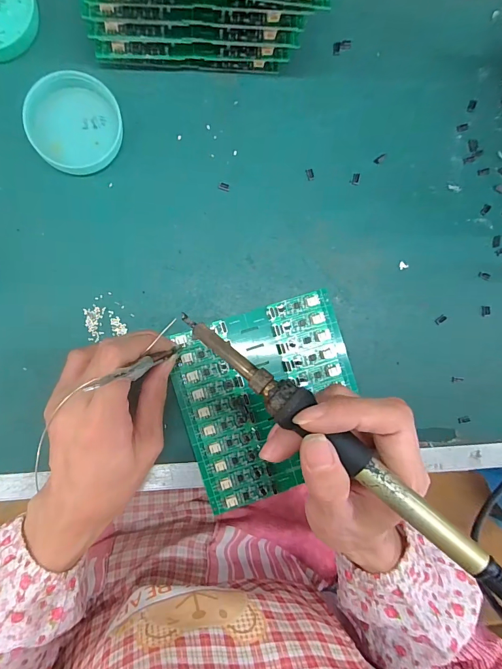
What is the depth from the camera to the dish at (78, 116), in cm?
26.1
